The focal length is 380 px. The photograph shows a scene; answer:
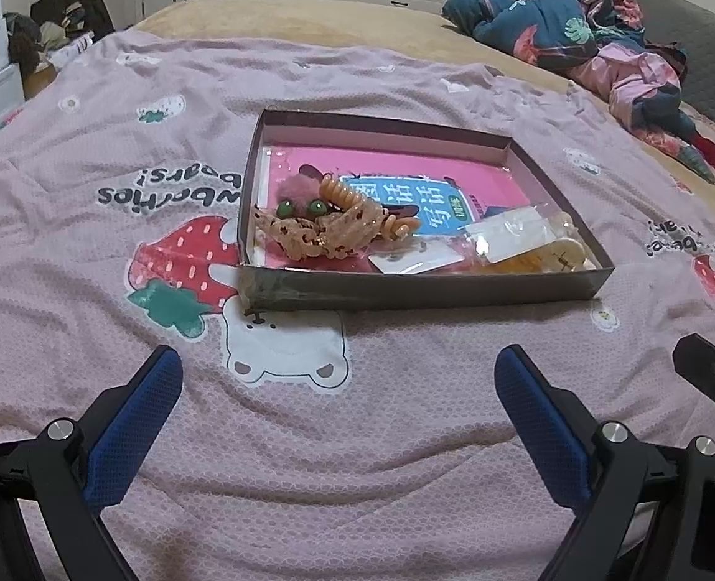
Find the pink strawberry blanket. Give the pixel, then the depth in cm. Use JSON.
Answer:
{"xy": [88, 316], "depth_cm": 20.1}

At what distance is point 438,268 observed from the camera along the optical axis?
272 mm

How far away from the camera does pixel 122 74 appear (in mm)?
446

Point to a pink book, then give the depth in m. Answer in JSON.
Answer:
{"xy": [399, 173], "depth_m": 0.381}

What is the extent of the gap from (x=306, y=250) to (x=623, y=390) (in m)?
0.259

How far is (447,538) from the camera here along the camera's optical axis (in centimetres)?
16.1

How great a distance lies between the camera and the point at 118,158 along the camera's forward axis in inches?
12.29

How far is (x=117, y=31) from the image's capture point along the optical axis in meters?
2.098

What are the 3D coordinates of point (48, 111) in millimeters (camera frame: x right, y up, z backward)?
(-409, 224, -340)

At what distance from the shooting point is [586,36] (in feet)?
2.782

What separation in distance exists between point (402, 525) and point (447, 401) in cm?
7.9

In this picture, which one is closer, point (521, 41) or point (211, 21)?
point (211, 21)

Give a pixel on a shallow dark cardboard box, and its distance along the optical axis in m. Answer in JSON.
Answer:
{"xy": [418, 288], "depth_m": 0.245}

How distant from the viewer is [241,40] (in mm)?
586

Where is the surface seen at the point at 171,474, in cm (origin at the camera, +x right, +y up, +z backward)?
(-8.9, -9.4, -15.8)

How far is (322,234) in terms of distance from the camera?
0.820 ft

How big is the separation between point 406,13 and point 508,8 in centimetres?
45.7

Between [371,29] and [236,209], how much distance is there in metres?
0.946

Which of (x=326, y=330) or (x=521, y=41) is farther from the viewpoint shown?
(x=521, y=41)

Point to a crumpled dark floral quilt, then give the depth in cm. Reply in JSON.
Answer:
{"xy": [574, 12], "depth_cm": 86.4}

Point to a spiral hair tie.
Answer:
(368, 208)

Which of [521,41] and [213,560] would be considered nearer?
[213,560]
